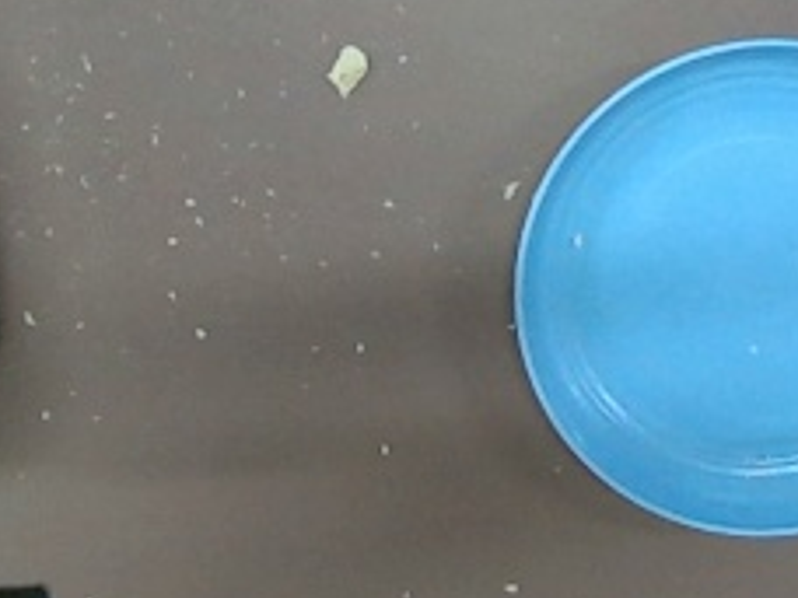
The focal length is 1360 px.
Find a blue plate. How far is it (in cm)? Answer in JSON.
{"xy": [768, 271], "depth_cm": 55.0}
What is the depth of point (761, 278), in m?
0.551
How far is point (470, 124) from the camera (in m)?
0.548
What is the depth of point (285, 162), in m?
0.549
